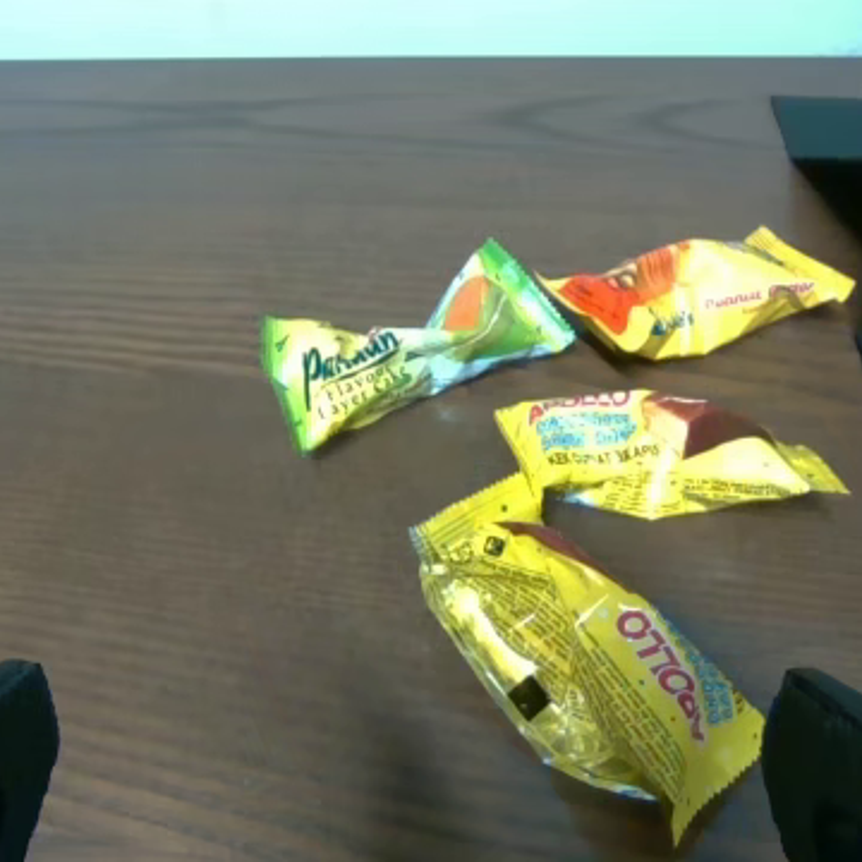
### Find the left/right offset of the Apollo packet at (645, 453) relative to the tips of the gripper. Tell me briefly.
Close to 8.3 cm to the right.

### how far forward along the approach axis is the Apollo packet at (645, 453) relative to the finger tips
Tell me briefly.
16.4 cm or so.

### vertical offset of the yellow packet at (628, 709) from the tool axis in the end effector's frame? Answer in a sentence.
Shift 8.0 cm down to line up.

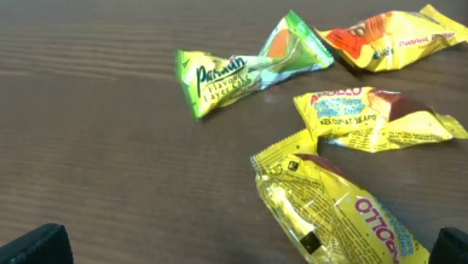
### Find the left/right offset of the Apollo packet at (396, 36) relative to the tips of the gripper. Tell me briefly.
Close to 11.9 cm to the right.

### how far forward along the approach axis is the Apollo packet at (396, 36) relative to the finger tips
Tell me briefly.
23.4 cm or so.

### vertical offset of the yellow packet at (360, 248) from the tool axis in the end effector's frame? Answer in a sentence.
Shift 8.0 cm down to line up.

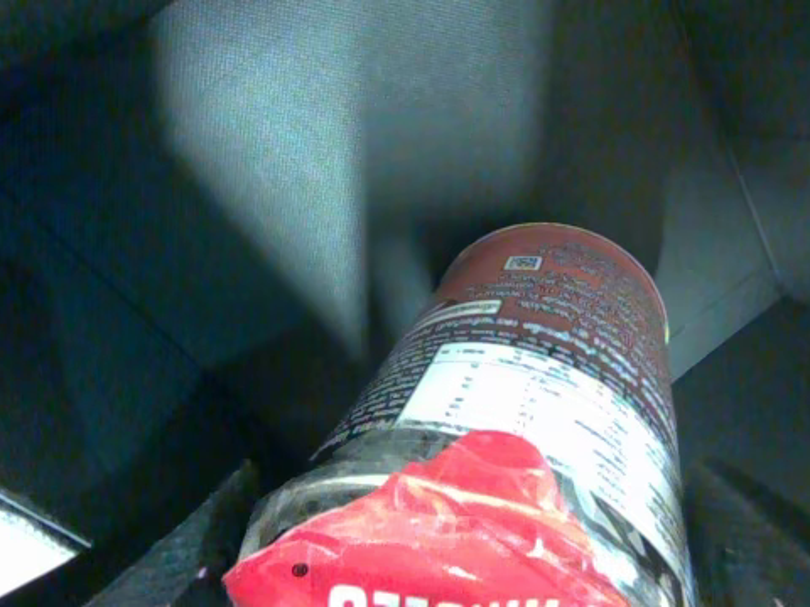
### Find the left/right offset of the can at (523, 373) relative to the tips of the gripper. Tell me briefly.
Close to 1.0 cm to the right.

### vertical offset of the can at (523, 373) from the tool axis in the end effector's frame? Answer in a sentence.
Shift 2.4 cm up to line up.

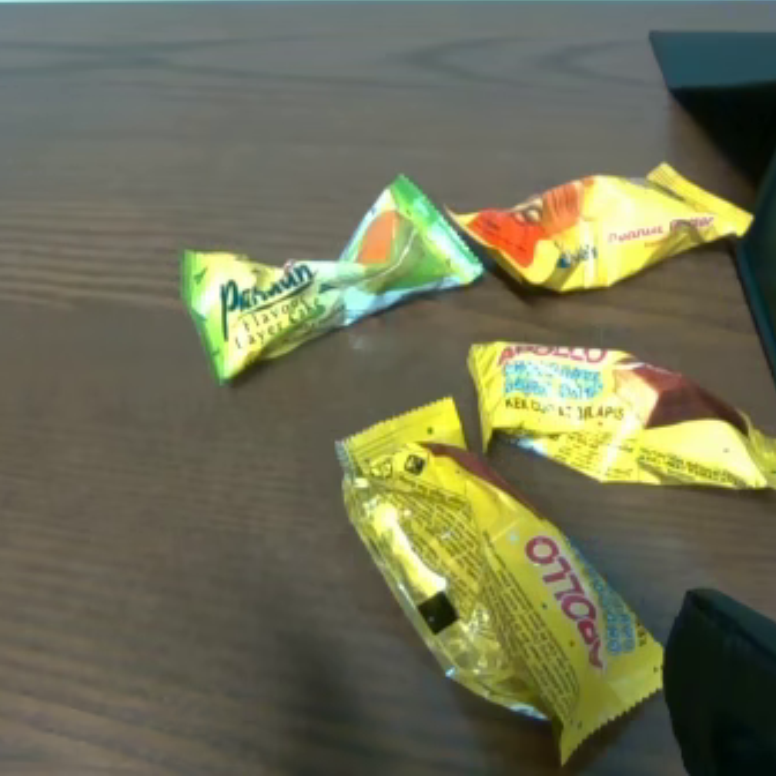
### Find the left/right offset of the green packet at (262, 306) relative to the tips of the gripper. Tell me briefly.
Close to 2.1 cm to the left.

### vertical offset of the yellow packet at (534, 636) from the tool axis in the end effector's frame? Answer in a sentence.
Shift 8.1 cm down to line up.

